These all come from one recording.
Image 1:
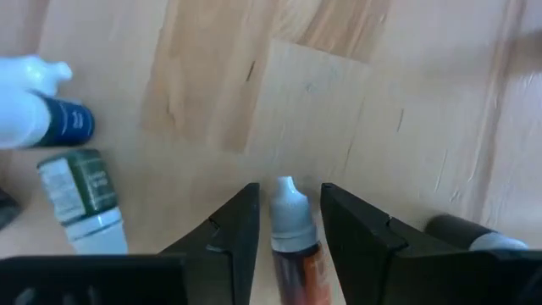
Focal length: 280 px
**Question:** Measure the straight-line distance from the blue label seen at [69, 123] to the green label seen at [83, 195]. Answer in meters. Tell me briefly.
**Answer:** Around 0.025 m, point to point.

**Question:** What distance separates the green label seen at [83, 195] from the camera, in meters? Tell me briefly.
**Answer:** 0.091 m, roughly.

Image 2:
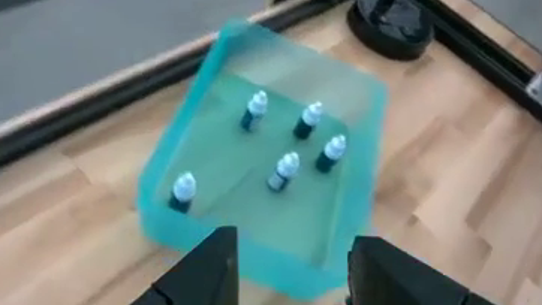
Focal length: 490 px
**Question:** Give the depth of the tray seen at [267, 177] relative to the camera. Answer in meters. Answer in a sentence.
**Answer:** The tray seen at [267, 177] sits about 0.487 m away.

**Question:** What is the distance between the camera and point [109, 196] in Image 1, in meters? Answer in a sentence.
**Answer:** It's 0.098 m away.

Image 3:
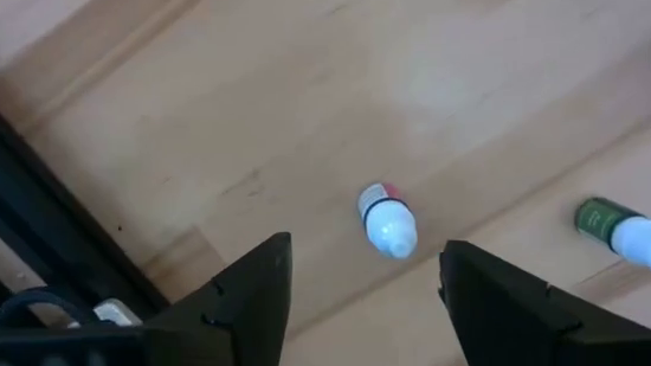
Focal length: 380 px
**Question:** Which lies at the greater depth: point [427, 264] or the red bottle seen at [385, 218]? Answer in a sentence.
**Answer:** I think point [427, 264].

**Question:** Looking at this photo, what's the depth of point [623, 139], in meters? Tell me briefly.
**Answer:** Approximately 0.163 m.

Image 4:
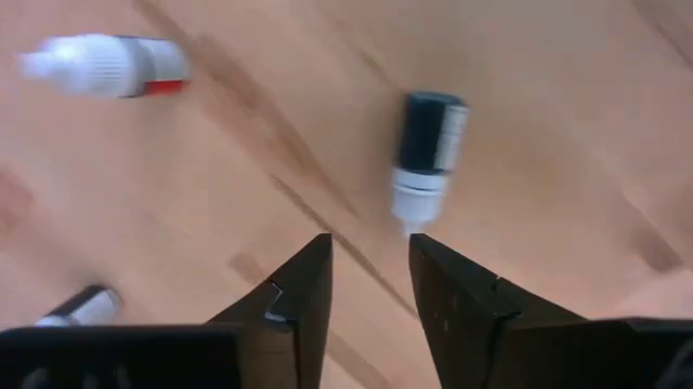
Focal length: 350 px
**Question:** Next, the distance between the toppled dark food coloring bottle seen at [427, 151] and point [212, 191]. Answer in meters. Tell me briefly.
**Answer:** Just about 0.086 m.

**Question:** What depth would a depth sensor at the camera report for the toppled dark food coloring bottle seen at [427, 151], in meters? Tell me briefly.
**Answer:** Close to 0.115 m.

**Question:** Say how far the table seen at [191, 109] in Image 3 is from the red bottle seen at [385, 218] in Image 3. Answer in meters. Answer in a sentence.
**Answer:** I get 0.089 m.

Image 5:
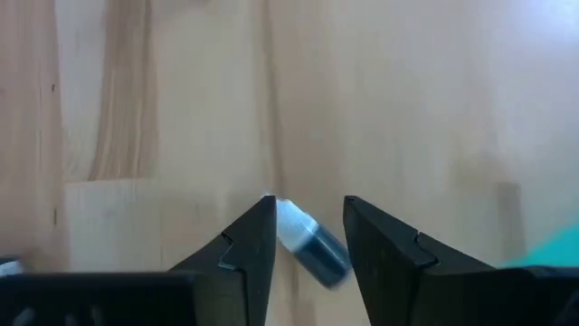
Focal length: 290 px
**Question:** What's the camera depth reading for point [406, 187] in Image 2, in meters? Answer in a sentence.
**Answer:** It's roughly 0.543 m from the lens.

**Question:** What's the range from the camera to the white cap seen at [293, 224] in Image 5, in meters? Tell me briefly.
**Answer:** 0.132 m from the camera.

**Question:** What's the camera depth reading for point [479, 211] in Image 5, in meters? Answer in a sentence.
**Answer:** I'd estimate 0.144 m.

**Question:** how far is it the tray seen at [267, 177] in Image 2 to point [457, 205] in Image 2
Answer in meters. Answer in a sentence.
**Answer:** My estimate is 0.228 m.

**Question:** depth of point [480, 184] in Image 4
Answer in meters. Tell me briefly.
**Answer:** 0.126 m from the camera.

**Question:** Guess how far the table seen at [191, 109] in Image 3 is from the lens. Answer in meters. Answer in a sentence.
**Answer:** Its depth is about 0.155 m.

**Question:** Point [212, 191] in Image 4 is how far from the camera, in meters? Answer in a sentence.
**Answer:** Point [212, 191] in Image 4 sits about 0.143 m away.

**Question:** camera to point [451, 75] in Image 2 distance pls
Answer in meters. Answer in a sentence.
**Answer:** The camera is 0.712 m from point [451, 75] in Image 2.

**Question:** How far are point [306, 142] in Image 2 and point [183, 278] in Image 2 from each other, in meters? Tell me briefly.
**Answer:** About 0.460 m, straight-line.

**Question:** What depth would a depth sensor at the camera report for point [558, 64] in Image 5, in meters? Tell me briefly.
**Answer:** Approximately 0.149 m.

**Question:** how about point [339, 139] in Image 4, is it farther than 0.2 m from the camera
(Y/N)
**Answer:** N.

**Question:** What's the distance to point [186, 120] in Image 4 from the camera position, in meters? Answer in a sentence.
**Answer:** Point [186, 120] in Image 4 sits about 0.135 m away.

